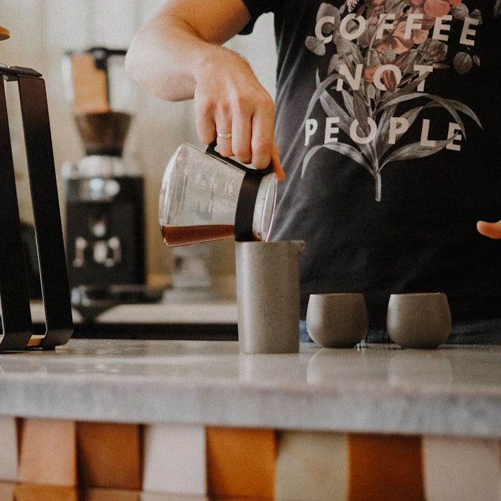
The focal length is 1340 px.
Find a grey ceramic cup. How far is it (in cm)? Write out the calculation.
Location: (269, 296)
Opposite edges: (268, 352), (269, 242)
Size in pixels = sqrt((269 - 268)^2 + (352 - 242)^2) = 110 px
Real size ≈ 12.1 cm
Depth = focal length * real size / size in pixels = 1340 * 12.1 / 110 = 147.4 cm
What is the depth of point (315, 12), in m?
1.913
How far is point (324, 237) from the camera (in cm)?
187.2
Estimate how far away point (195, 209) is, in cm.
147.5
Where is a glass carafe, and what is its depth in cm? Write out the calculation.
Location: (213, 198)
Opposite edges: (160, 193), (274, 206)
Size in pixels = sqrt((274 - 160)^2 + (206 - 193)^2) = 115 px
Real size ≈ 12.6 cm
Depth = focal length * real size / size in pixels = 1340 * 12.6 / 115 = 146.8 cm
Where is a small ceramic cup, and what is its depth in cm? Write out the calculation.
Location: (418, 320)
Opposite edges: (387, 317), (451, 322)
Size in pixels = sqrt((451 - 387)^2 + (322 - 317)^2) = 64 px
Real size ≈ 7.4 cm
Depth = focal length * real size / size in pixels = 1340 * 7.4 / 64 = 154.9 cm
